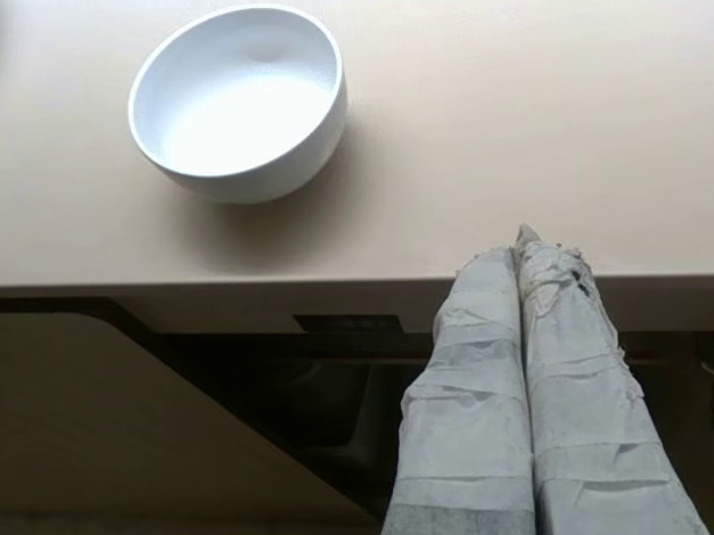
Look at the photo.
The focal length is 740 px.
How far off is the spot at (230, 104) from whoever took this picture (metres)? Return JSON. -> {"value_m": 0.462}
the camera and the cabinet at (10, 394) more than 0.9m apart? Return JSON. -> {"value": false}
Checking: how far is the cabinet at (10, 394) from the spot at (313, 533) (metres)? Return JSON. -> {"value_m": 0.707}
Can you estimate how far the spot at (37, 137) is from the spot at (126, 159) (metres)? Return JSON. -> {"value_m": 0.067}
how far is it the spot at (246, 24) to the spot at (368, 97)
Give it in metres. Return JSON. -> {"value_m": 0.079}
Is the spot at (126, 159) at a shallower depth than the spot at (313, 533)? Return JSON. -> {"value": true}
